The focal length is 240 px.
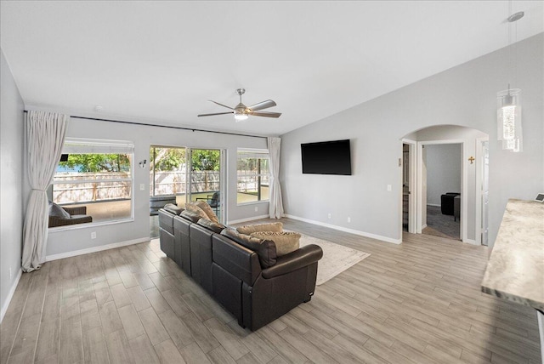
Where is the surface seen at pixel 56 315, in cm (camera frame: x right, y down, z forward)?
(-236, 146, 259)

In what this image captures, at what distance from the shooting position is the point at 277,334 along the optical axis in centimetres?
230

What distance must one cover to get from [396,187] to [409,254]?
1.35 meters

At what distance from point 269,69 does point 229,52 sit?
0.73m

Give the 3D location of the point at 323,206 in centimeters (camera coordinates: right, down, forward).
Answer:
(139, 66, 641)

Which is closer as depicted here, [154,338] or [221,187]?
[154,338]

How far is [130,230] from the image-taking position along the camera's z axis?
4891 mm

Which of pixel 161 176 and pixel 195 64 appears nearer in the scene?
pixel 195 64

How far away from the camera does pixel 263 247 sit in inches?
91.4

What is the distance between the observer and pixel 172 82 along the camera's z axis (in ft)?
11.6

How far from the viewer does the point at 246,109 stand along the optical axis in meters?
3.53

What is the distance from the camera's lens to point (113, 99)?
12.9 feet

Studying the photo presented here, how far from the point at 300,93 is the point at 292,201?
3.65 m

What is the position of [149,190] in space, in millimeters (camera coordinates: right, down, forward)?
(-2658, 175, 5121)

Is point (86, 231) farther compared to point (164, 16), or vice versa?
point (86, 231)

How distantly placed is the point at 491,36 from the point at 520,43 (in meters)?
0.64

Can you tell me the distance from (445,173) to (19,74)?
11.2 m

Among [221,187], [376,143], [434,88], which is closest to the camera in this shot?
[434,88]

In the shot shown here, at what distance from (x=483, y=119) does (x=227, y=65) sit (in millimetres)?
4106

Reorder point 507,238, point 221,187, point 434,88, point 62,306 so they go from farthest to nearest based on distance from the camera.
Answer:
point 221,187, point 434,88, point 62,306, point 507,238

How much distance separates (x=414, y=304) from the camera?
2.79 m

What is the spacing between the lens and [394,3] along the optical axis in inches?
95.9

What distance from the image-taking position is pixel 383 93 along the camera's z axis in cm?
494
